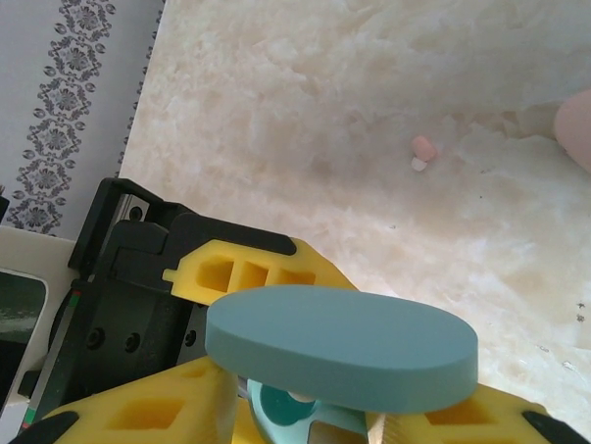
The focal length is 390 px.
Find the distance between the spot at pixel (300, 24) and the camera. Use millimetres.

Around 413 mm.

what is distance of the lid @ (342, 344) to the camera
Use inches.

That's 2.7 in.

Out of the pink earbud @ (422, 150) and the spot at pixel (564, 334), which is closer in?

The spot at pixel (564, 334) sits closer.

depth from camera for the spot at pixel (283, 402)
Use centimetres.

9.3 cm or so.

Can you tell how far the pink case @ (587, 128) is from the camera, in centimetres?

Its depth is about 23.6 cm.

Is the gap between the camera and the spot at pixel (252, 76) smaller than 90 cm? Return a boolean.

True

